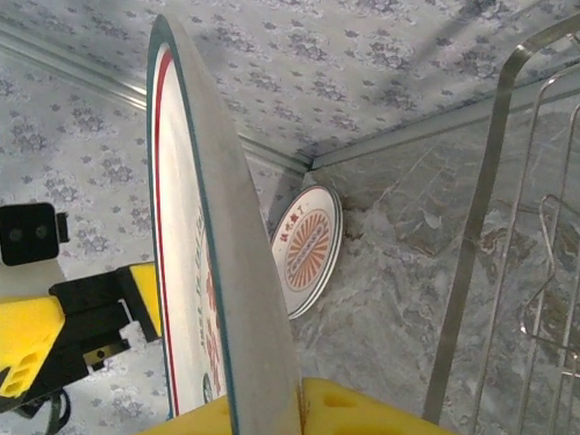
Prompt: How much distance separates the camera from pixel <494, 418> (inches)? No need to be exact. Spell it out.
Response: thirteen inches

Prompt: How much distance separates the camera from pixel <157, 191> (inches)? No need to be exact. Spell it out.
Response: seven inches

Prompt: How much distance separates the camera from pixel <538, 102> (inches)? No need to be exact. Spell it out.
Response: sixteen inches

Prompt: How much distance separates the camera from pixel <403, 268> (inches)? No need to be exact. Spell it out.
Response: nineteen inches

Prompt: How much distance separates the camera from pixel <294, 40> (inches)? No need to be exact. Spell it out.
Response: nineteen inches

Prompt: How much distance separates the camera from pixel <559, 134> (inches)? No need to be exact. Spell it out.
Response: fifteen inches

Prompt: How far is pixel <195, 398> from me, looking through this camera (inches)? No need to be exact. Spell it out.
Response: seven inches

